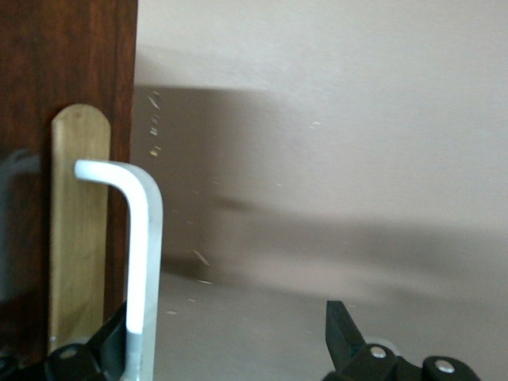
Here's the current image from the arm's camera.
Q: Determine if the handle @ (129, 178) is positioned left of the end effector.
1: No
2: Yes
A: 2
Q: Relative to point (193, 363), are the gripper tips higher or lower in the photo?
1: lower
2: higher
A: 2
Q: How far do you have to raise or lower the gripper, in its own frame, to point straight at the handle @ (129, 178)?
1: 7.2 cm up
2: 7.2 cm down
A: 1
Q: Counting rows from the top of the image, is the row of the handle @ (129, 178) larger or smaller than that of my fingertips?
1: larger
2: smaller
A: 2
